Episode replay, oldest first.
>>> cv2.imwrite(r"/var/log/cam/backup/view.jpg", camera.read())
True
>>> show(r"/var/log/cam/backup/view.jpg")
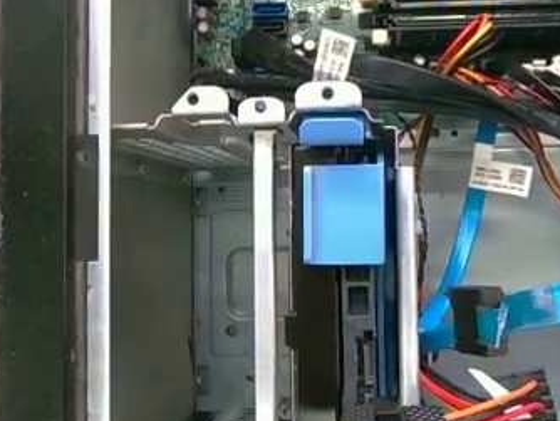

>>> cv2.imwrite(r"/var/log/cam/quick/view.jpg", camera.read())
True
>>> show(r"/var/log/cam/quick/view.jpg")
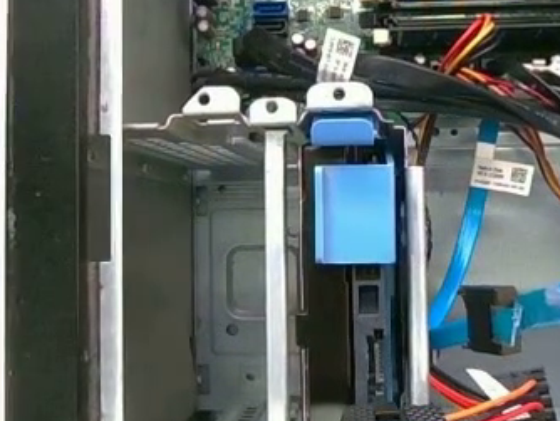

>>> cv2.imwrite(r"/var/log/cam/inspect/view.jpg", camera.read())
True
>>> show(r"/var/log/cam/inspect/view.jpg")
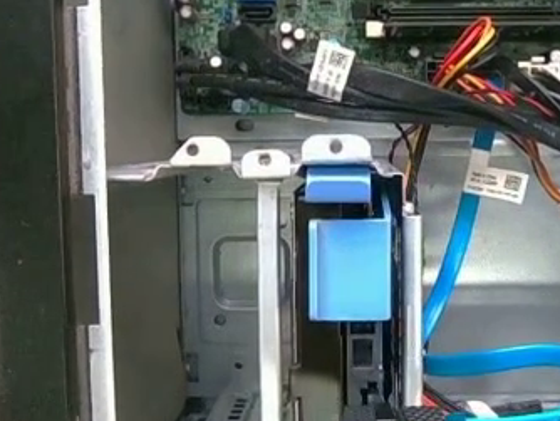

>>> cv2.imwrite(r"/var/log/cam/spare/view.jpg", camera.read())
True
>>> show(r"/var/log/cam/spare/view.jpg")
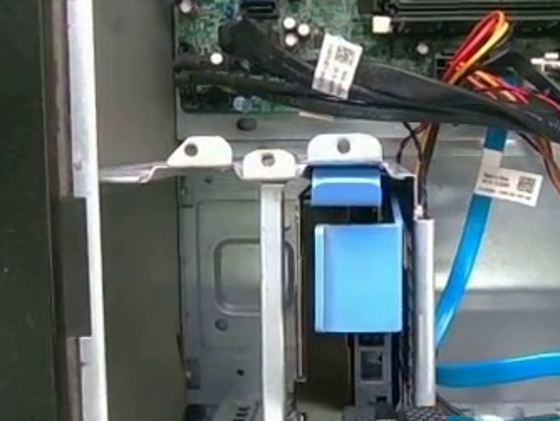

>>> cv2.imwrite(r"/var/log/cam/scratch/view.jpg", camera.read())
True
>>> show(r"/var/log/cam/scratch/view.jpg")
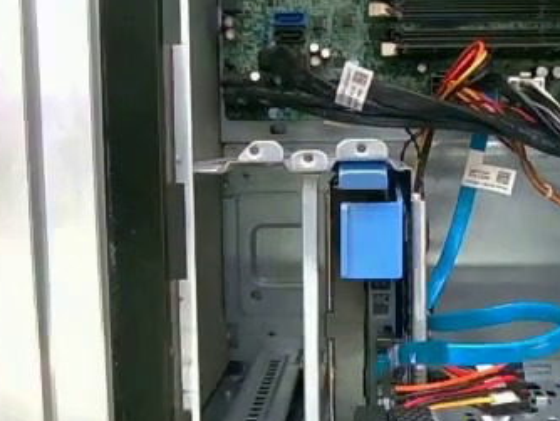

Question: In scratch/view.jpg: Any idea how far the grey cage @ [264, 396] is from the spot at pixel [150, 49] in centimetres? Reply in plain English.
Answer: Straight-line distance, the grey cage @ [264, 396] to the spot at pixel [150, 49]: 18.1 centimetres.

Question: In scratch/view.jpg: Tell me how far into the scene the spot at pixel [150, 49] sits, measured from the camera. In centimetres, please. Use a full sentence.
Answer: The spot at pixel [150, 49] has a depth from the camera of 21.1 centimetres.

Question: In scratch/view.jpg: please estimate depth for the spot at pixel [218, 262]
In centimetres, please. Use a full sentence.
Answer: The range from the camera to the spot at pixel [218, 262] is 37.6 centimetres.

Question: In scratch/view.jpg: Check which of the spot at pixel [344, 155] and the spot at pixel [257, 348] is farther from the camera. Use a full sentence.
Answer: Of the pair the spot at pixel [344, 155] and the spot at pixel [257, 348], the one farther out is the spot at pixel [257, 348].

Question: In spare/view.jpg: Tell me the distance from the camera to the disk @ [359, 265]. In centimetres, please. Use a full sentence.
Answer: From where the picture was taken, the disk @ [359, 265] is about 15.9 centimetres away.

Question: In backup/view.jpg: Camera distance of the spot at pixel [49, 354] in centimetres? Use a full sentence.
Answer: The distance from the camera to the spot at pixel [49, 354] is 16.8 centimetres.

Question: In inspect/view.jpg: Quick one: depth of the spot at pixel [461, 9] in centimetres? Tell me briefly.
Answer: The spot at pixel [461, 9] sits 28.6 centimetres from the camera.

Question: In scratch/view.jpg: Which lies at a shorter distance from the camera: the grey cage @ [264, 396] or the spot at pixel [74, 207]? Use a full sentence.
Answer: Looking at the grey cage @ [264, 396] and the spot at pixel [74, 207], what sits nearer the lens is the grey cage @ [264, 396].

